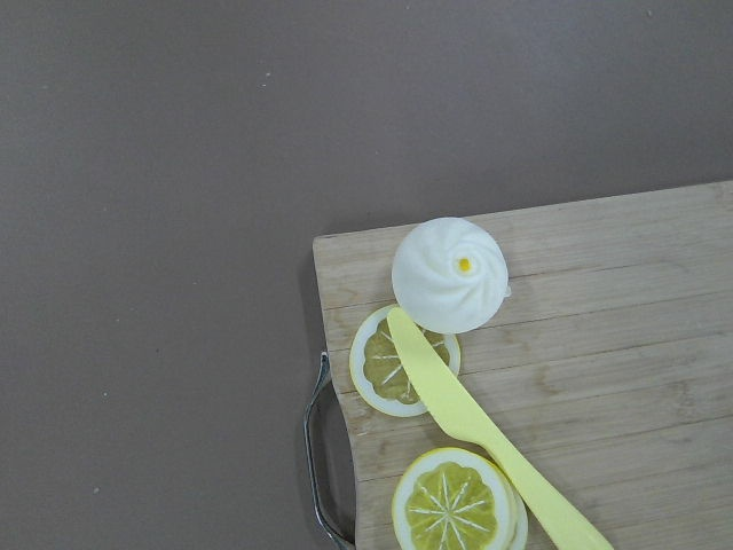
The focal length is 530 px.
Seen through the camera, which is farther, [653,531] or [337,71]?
[337,71]

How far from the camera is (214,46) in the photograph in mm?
319

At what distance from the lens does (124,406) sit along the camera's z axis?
0.279m

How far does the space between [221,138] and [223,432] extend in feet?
0.543

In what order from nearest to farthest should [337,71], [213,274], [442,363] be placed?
[442,363] < [213,274] < [337,71]

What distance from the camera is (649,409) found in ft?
0.939

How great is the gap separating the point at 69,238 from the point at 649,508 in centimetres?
34.3

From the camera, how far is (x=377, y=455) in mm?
271

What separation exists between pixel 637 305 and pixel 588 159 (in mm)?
93

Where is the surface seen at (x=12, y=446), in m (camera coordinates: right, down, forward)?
(-0.182, 0.086, 0.271)

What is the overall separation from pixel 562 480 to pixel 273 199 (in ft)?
0.713

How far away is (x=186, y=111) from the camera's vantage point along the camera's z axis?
311mm

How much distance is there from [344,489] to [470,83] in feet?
0.812

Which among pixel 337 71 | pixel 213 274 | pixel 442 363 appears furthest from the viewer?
pixel 337 71

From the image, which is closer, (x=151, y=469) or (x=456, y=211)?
(x=151, y=469)

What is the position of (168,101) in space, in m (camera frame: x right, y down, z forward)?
(-0.116, -0.103, 0.311)

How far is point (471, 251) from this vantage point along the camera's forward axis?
25.5 centimetres

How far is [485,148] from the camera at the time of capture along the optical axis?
32.0 cm

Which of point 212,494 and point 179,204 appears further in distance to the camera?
point 179,204

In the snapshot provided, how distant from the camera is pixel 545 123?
326 millimetres

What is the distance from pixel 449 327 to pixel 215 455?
139 mm

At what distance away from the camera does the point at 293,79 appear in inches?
12.57

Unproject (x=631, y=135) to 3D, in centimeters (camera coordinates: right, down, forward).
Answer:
(16.4, -8.8, 32.9)
